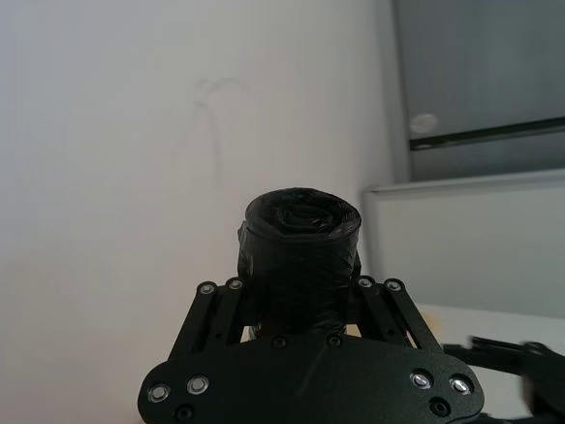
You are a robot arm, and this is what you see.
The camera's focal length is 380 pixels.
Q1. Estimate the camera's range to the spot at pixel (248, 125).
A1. Around 56.2 centimetres

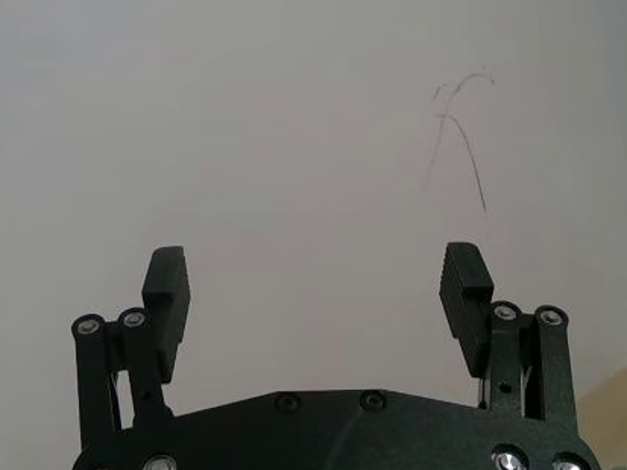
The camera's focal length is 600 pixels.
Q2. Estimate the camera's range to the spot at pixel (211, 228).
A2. Around 45.3 centimetres

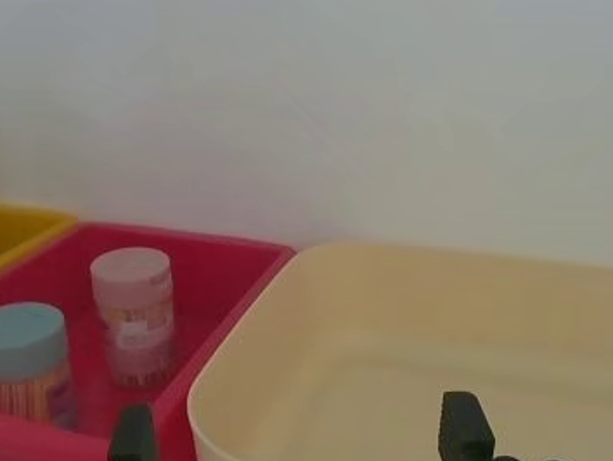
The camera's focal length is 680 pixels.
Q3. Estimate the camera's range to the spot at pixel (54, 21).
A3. Around 49.0 centimetres

